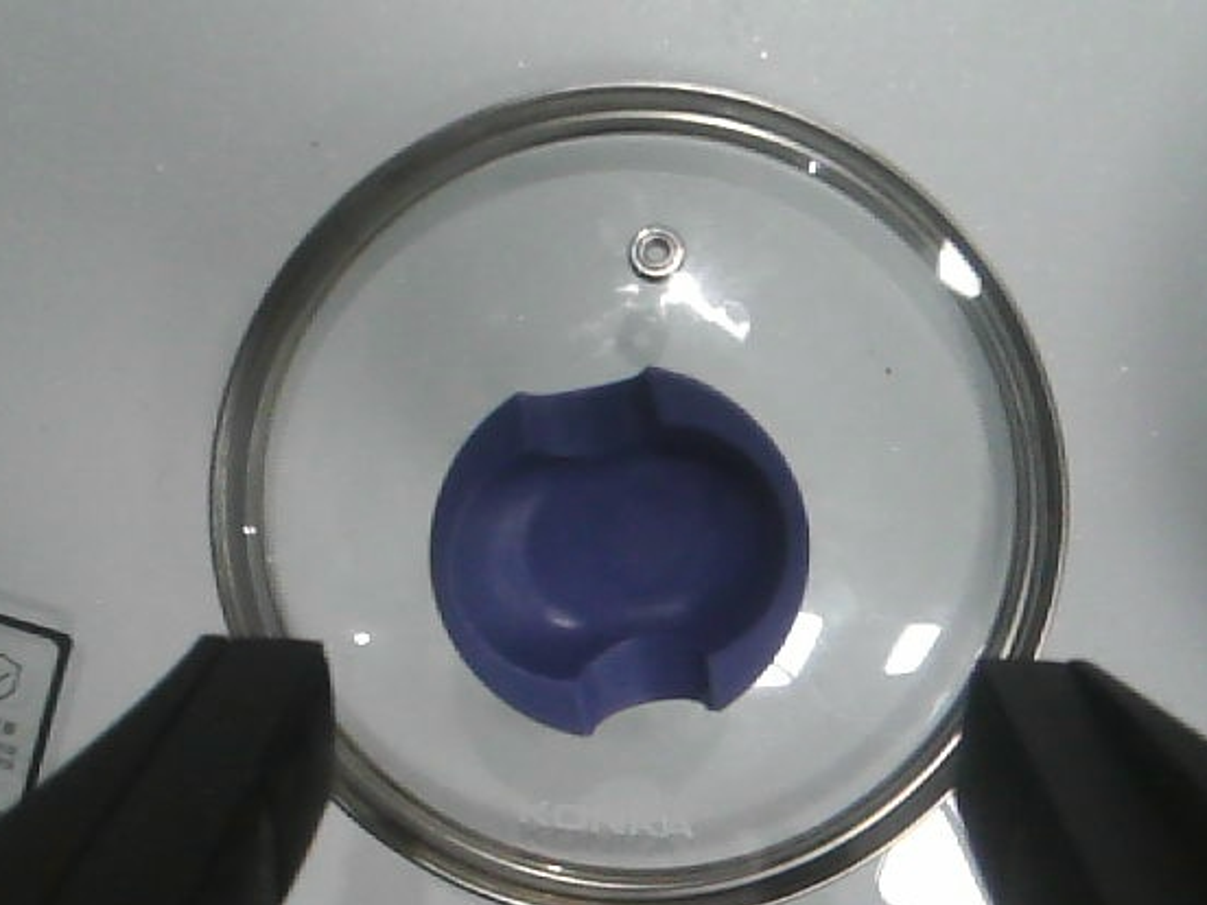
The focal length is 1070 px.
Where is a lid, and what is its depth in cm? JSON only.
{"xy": [635, 403], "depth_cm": 17.4}
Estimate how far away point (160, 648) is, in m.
0.235
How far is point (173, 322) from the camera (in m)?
0.230
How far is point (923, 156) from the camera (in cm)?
22.3
